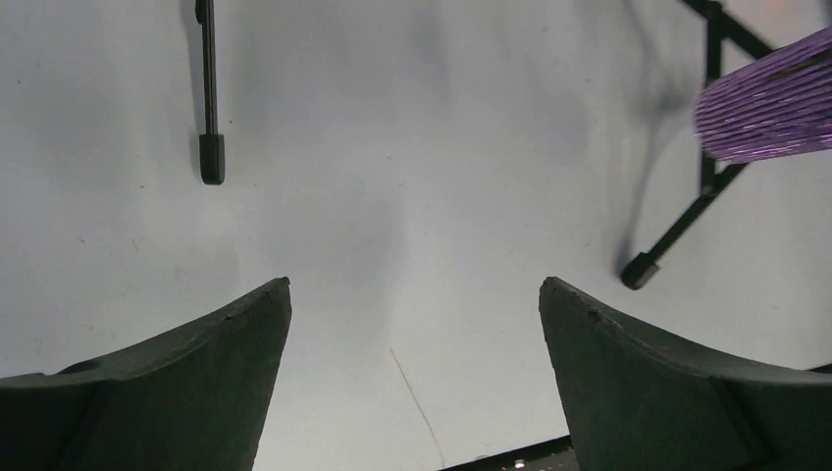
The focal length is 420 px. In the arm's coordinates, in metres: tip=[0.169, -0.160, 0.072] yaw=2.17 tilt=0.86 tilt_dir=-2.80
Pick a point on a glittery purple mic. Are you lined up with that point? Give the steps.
Glittery purple mic: at (763, 108)
Where the gripper would land if lowered vertically: (378, 267)
Error right in the picture ≈ 0.129 m
Error up in the picture ≈ 0.066 m
Picture right, in the arm's axes = (cos(yaw), sin(yaw)) = (cos(2.17), sin(2.17)) = (-0.564, 0.826)
Picture up, in the arm's axes = (-sin(yaw), cos(yaw)) = (-0.826, -0.564)
Move = error right × picture right + error up × picture up = 0.129 × (-0.564, 0.826) + 0.066 × (-0.826, -0.564) = (-0.127, 0.069) m
Goal = tip + move = (0.169, -0.160) + (-0.127, 0.069) = (0.042, -0.091) m
Distance to move = √((-0.127)² + 0.069²) = 0.145 m
Lined up (within 0.02 m)? 0.145 ≥ 0.02, so no
